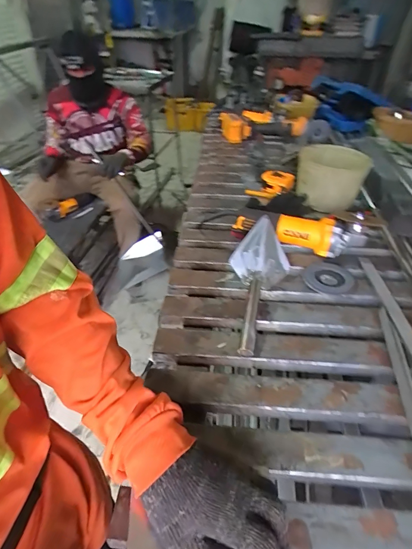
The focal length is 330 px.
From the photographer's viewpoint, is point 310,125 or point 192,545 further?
point 310,125

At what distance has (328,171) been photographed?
76.0cm

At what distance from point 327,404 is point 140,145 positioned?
152.0 cm

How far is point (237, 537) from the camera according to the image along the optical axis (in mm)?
278

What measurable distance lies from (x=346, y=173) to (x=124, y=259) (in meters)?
1.463

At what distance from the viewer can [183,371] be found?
477 mm

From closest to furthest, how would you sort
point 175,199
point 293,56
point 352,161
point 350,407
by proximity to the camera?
point 350,407 → point 352,161 → point 293,56 → point 175,199

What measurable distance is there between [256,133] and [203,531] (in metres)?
1.274

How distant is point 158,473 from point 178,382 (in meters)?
0.160

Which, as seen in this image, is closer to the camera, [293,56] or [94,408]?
[94,408]

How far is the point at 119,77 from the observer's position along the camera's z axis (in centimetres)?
220.3

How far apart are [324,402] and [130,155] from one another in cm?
135.9

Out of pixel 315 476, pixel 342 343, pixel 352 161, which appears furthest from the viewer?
pixel 352 161

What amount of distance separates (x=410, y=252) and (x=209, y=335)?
19.52 inches

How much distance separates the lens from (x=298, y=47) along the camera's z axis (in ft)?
6.594

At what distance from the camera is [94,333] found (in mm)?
348

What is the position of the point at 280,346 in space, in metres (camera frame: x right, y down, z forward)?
(0.115, 0.111, 0.516)

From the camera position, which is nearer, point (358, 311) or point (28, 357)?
point (28, 357)

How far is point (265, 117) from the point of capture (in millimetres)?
1259

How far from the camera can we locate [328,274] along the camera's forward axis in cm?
64.9

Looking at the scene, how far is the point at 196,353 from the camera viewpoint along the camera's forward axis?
50.8 cm

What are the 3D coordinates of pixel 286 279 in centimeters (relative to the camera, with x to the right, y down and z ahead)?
(15.1, 1.0, 63.4)

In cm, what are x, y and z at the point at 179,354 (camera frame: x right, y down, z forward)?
(-4.0, 12.2, 50.9)
